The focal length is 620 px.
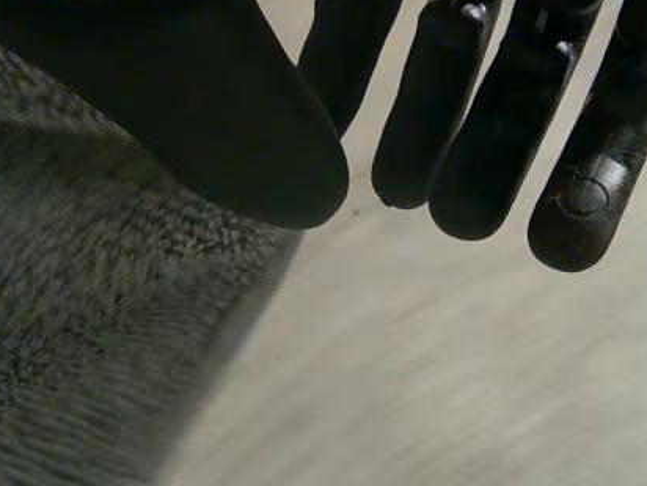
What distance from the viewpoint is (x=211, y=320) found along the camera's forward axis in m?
0.584

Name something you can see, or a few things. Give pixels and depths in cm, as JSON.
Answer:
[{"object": "towel", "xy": [8, 354], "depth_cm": 55.0}]

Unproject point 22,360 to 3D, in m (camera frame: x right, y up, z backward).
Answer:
(-0.256, -0.101, -0.549)

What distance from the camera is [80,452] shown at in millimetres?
523

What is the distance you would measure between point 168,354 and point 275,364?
0.312 ft

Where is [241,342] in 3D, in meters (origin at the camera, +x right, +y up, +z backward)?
(-0.075, -0.091, -0.578)

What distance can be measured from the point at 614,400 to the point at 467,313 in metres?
0.172

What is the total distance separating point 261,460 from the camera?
21.10 inches

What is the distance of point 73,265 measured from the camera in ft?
1.939

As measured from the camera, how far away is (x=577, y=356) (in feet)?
2.000

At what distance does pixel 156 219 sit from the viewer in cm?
62.0

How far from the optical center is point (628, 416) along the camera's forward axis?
58.9 centimetres

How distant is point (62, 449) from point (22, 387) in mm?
63

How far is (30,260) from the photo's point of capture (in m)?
0.587

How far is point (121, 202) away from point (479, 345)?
14.91 inches
